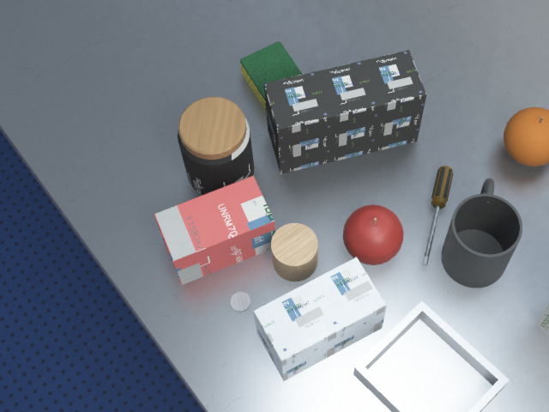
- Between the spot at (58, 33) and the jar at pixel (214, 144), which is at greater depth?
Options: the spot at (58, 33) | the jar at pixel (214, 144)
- the spot at (58, 33)
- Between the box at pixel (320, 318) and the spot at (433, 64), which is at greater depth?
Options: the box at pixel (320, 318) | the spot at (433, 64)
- the spot at (433, 64)
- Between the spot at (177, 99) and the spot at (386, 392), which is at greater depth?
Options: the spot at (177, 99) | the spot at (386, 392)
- the spot at (177, 99)
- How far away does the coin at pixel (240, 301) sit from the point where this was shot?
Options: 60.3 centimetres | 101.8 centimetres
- 101.8 centimetres
